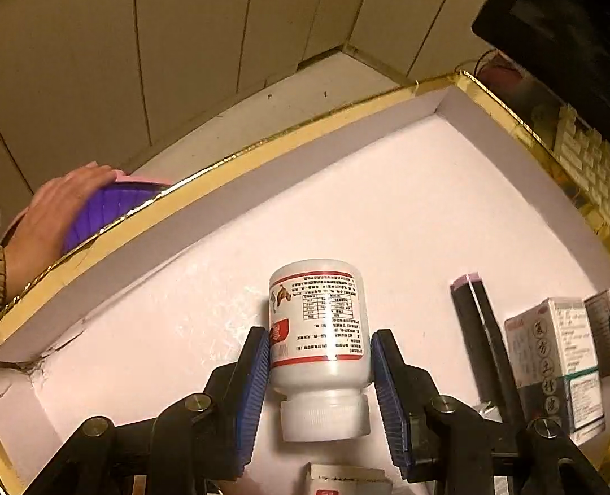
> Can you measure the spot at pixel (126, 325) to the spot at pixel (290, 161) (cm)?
9.7 cm
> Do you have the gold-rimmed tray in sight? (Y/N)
Y
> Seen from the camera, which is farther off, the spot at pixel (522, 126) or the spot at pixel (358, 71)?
The spot at pixel (358, 71)
